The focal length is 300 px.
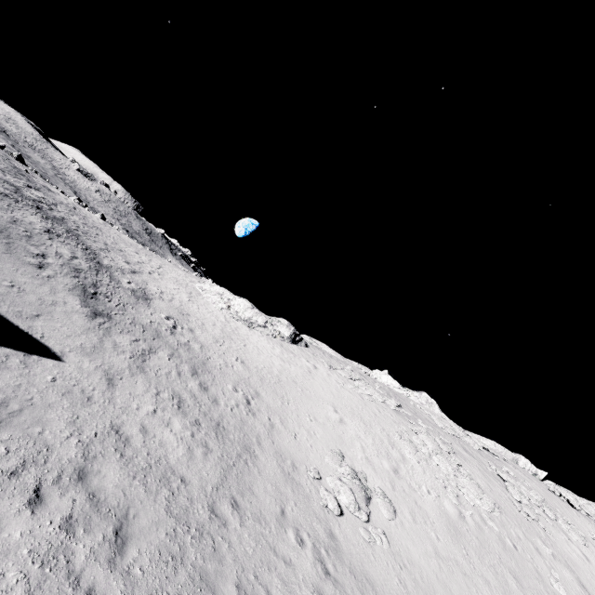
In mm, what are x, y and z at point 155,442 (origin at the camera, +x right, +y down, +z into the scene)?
(-4974, 5072, 10438)

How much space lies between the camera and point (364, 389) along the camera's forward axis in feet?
101

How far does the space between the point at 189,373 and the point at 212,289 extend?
21565 millimetres

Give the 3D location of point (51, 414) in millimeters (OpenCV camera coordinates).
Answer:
(-7045, 3343, 8523)

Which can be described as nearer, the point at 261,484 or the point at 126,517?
the point at 126,517

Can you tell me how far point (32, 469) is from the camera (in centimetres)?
689

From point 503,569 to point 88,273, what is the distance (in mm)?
29493

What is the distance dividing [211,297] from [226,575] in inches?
1154

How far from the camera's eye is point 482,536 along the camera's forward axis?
59.1ft

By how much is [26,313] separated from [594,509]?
206ft

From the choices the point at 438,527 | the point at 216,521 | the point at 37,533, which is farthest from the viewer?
the point at 438,527

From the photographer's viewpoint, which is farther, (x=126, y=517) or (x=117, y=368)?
(x=117, y=368)

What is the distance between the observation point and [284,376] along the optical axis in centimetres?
2491

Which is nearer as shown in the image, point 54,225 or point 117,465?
point 117,465

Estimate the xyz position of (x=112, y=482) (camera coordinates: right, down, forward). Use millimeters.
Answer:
(-4963, 4988, 8000)

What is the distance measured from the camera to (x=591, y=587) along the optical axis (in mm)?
20078

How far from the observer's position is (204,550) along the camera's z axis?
8.01 metres

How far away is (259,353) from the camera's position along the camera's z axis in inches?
1057

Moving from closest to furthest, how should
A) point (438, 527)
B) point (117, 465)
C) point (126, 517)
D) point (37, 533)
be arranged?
point (37, 533) < point (126, 517) < point (117, 465) < point (438, 527)

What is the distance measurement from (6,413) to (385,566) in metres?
14.5

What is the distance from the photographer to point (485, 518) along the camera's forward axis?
19797mm

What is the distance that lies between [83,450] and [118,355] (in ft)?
18.9

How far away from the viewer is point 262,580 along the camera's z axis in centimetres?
833
